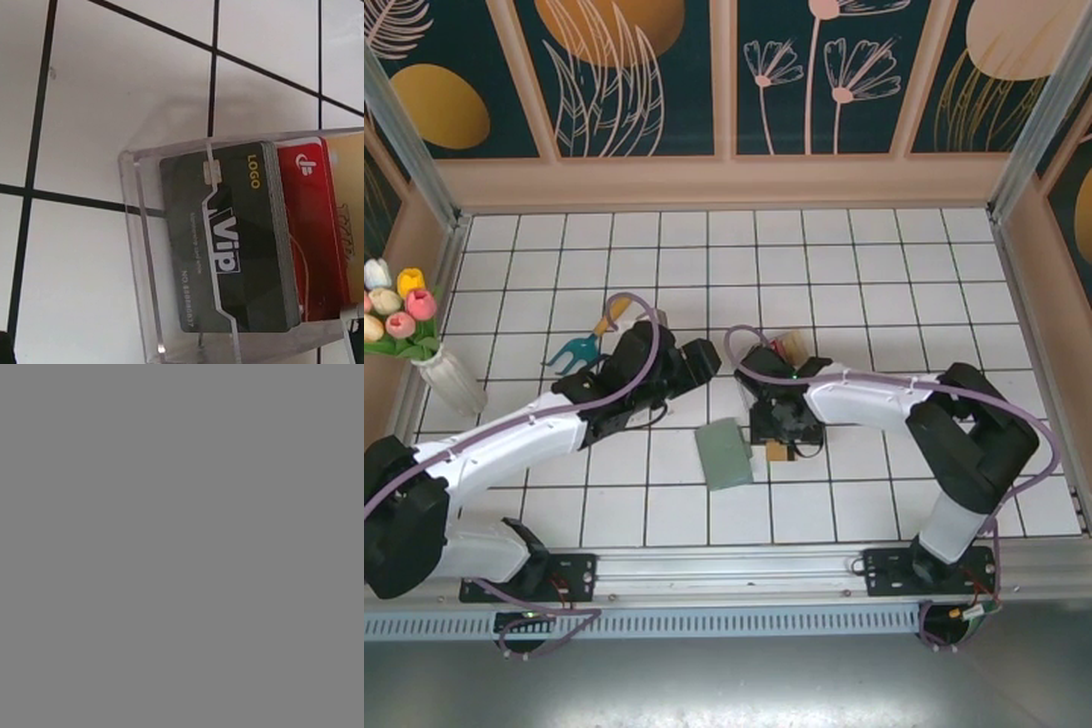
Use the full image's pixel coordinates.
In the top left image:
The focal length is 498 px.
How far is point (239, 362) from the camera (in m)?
0.225
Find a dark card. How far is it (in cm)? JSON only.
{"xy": [227, 240], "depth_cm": 23.0}
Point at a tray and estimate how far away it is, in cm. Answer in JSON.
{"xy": [142, 249], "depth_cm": 24.3}
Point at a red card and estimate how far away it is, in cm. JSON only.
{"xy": [309, 211], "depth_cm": 24.1}
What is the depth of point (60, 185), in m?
0.221
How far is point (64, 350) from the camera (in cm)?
21.2
